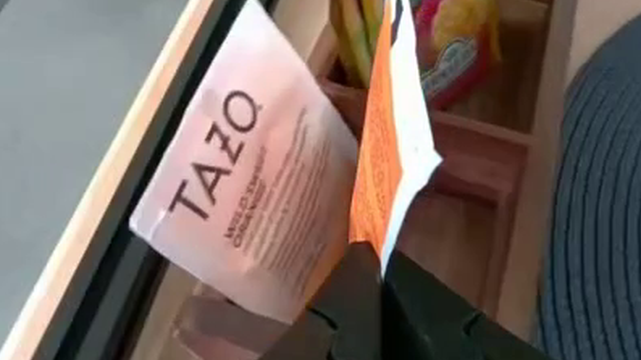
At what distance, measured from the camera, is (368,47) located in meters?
0.157

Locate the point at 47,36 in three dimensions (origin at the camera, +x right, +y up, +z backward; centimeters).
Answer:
(-73.8, 38.9, -142.7)

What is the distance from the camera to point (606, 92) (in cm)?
21.3

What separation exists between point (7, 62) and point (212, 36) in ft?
4.700

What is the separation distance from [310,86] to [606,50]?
0.499 feet

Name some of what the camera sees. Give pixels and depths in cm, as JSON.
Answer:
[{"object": "orange-and-white sachet", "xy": [380, 125], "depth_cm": 11.6}, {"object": "pale orange TAZO sachet", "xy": [252, 181], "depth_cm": 12.8}]

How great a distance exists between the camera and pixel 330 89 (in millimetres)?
161

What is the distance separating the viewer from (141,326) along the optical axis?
170 mm

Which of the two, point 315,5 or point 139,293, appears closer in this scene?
point 139,293

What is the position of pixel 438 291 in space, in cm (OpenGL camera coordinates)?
(1.9, -1.8, -8.4)

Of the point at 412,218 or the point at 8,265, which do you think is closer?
the point at 412,218

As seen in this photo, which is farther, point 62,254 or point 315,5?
point 315,5

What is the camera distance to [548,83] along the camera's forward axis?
0.523 ft

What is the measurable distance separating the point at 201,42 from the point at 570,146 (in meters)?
0.151

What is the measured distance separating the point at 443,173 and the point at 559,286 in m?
0.054

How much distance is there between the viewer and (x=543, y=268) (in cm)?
17.6

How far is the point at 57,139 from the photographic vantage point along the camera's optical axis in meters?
1.248

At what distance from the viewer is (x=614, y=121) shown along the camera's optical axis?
0.205 m
